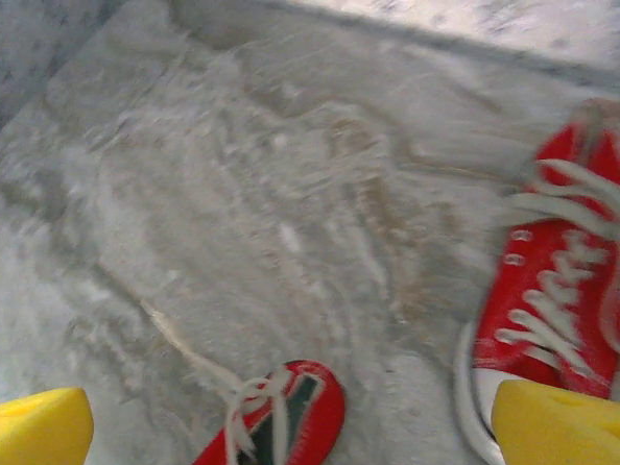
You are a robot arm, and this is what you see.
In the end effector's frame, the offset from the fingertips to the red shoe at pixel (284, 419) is 2 millimeters left, 124 millimeters down and 108 millimeters forward.
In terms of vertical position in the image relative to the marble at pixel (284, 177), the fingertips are further down.
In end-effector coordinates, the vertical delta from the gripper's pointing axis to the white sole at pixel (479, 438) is 132 millimeters down.
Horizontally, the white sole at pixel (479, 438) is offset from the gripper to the right.
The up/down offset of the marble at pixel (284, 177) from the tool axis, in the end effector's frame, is 33 millimeters down.
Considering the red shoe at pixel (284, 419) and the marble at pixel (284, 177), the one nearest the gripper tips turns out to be the red shoe.
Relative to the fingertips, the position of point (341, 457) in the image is lower.
